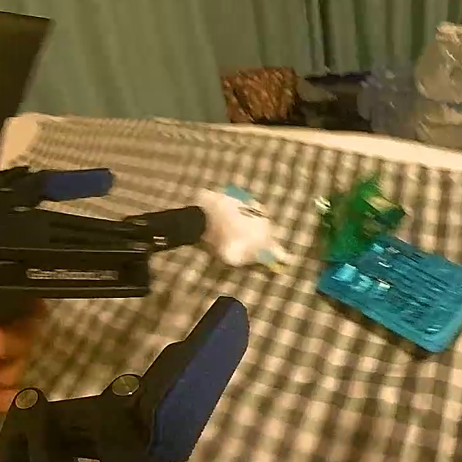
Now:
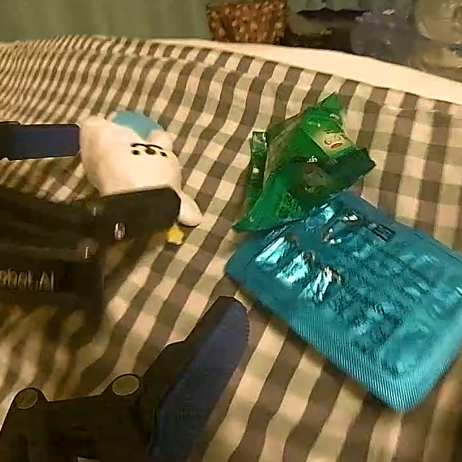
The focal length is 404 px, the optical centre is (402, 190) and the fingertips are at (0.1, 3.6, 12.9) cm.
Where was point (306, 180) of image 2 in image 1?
[366, 228]
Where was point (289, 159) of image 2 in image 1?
[353, 216]
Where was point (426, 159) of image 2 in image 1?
[438, 211]
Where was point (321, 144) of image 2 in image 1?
[374, 205]
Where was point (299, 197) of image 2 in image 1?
[362, 239]
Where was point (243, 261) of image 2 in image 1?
[325, 281]
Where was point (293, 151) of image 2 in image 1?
[355, 211]
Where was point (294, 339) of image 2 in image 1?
[365, 322]
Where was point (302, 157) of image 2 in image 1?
[363, 214]
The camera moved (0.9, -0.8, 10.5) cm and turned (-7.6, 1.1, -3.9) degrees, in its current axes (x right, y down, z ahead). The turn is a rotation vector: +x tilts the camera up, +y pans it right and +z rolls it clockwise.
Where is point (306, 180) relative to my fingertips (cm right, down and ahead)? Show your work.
Same point in image 1: (366, 228)
Lens distortion: small
With the camera's turn undone = (366, 228) rotated by (7.6, -1.1, 3.9) degrees = (358, 172)
Disparity in x = 358 - 306 = 52 px
Pixels from centre = 358 - 402 = -44 px
Depth = (focal length * move right - pixels from centre * move ahead) / disparity = (404 * 0.9 - (-44) * 10.5) / 52 = (363.6 - (-462)) / 52 = 825.6 / 52 = 15.9 cm
Right of the camera = (x - centre x) * depth / focal length = (306 - 402) * 15.9 / 404 = -3.8 cm
Down from the camera = (y - centre y) * depth / focal length = (180 - 190) * 15.9 / 404 = -0.4 cm
From the fingertips = (right, down, depth) - fingertips = (-3.8, -0.4, 15.9) - (0.1, 3.6, 12.9) = (-3.9, -4.0, 3.0) cm
If I closed now, would that point be between the fingertips? no
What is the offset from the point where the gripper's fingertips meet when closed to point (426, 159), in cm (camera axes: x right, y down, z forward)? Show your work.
Same point in image 1: (438, 211)
Lens distortion: small
With the camera's turn undone = (438, 211) rotated by (7.6, -1.1, 3.9) degrees = (431, 160)
Disparity in x = 431 - 426 = 5 px, too small to triangulate
Estimated depth: about 19.3 cm
Right of the camera = (x - centre x) * depth / focal length = (426 - 402) * 19.3 / 404 = 1.1 cm
Down from the camera = (y - centre y) * depth / focal length = (159 - 190) * 19.3 / 404 = -1.5 cm
From the fingertips = (right, down, depth) - fingertips = (1.1, -1.5, 19.3) - (0.1, 3.6, 12.9) = (1.0, -5.1, 6.4) cm
If I closed now, would that point be between the fingertips? no
